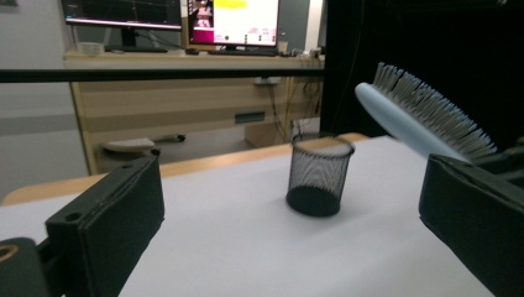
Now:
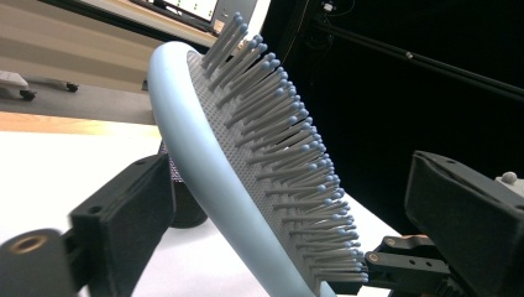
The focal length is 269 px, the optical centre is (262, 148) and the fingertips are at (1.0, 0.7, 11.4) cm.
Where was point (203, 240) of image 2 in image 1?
[351, 222]
